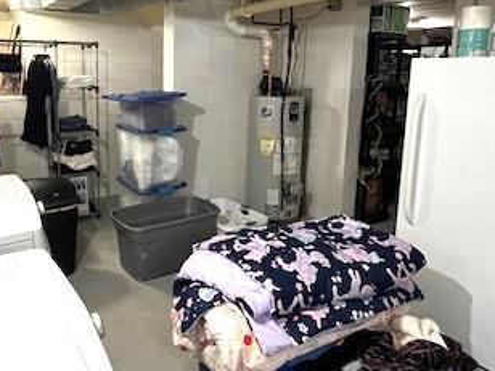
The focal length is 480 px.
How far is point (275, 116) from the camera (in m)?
3.333
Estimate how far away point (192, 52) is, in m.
3.292
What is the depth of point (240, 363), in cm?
144.9
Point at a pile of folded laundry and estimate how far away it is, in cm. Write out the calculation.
Pixel: (288, 293)
Edge pixels: (172, 328), (420, 254)
Size in the image = sqrt((420 - 172)**2 + (328 - 254)**2) = 259 px
True size ~ 85.5 cm
Distance from the camera = focal length * true size / size in the image = 480 * 85.5 / 259 = 158.5 cm
